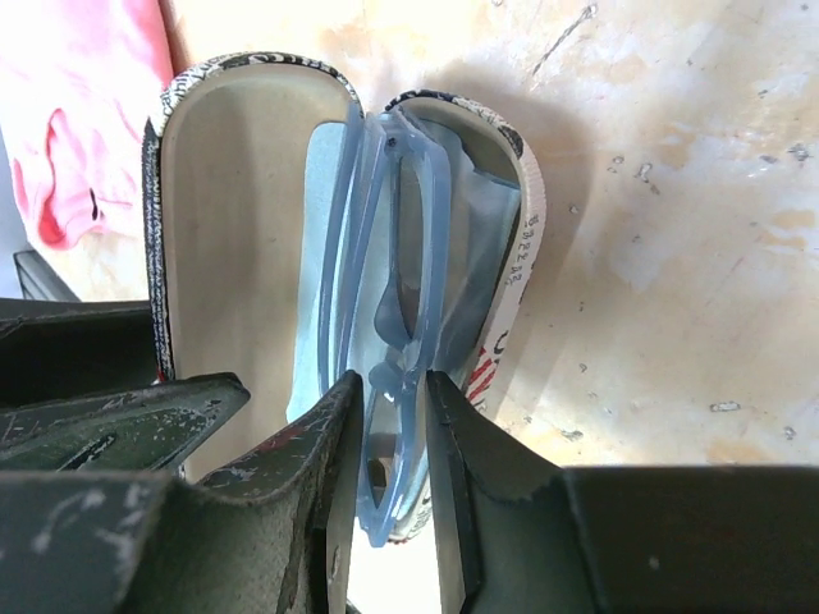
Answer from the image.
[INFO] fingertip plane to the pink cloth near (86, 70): 16.8 centimetres
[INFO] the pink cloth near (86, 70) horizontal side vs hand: left
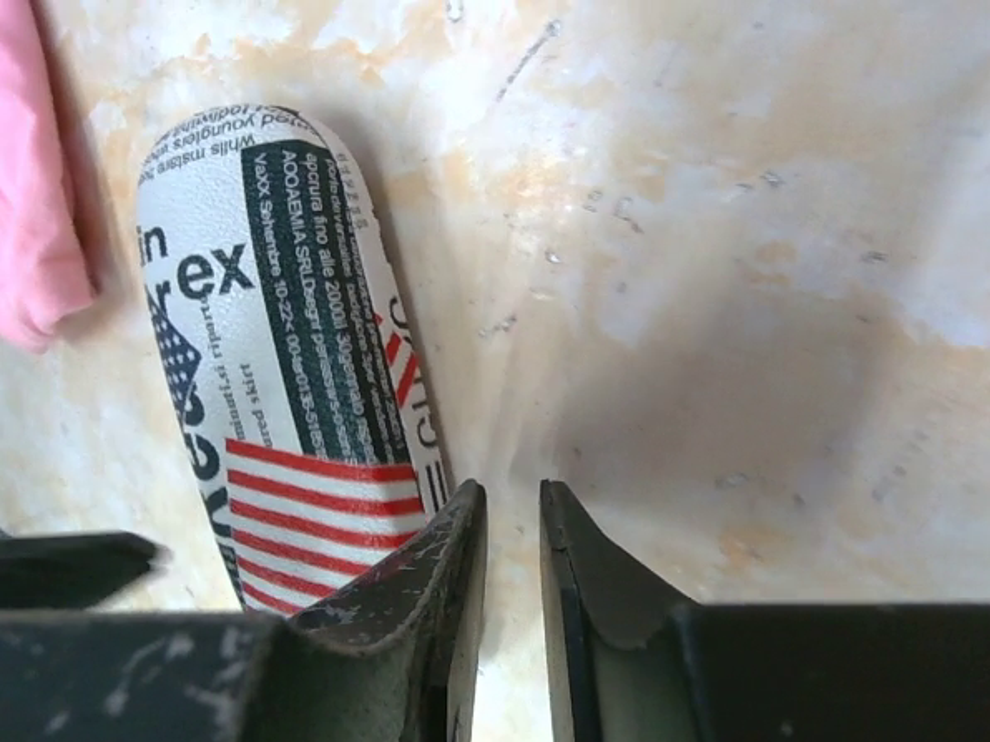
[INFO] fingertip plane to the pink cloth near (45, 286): 8.8 centimetres
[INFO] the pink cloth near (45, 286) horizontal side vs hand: left
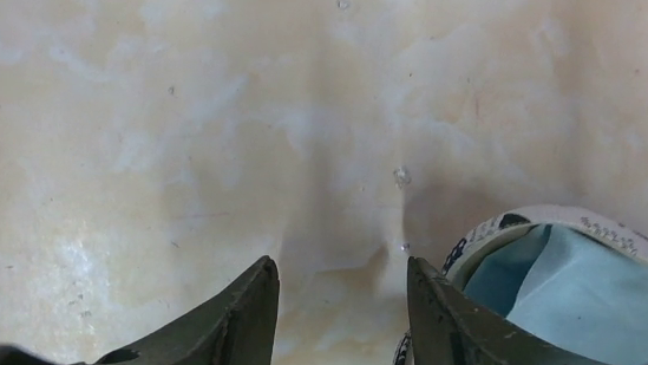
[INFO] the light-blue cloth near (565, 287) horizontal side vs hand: right
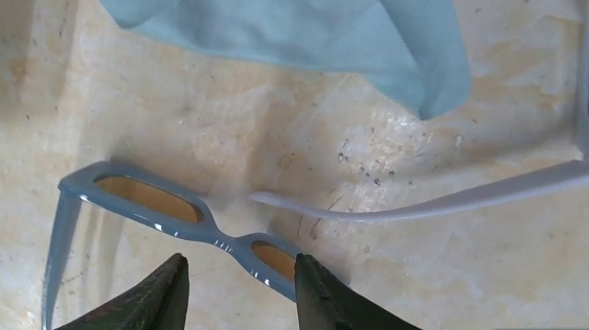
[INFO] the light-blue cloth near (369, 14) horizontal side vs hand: right
